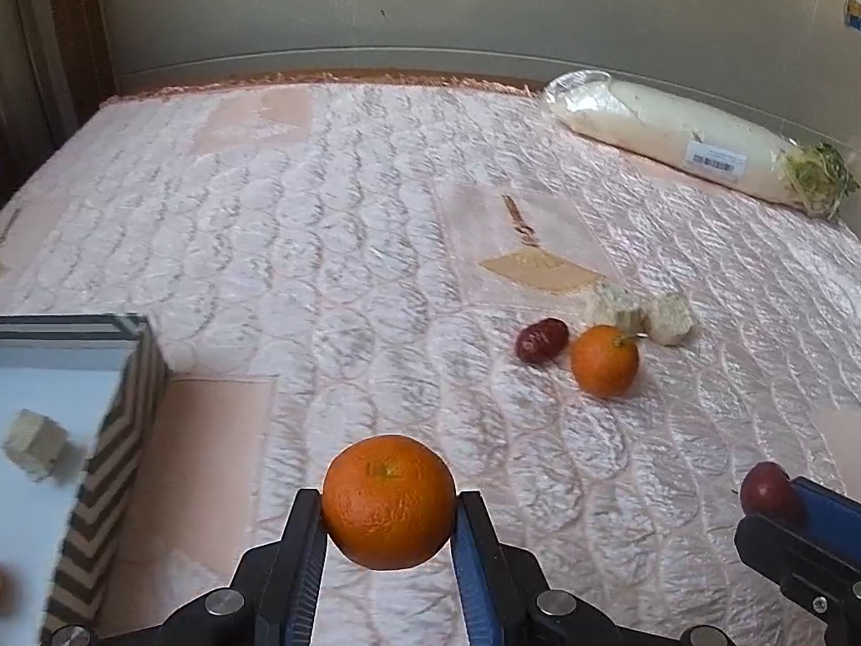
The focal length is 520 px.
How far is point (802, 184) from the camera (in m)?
0.334
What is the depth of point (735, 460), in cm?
20.5
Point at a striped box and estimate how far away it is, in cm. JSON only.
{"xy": [104, 501], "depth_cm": 16.4}
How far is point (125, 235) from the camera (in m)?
0.302
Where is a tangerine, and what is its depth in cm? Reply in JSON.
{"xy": [388, 502], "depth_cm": 10.5}
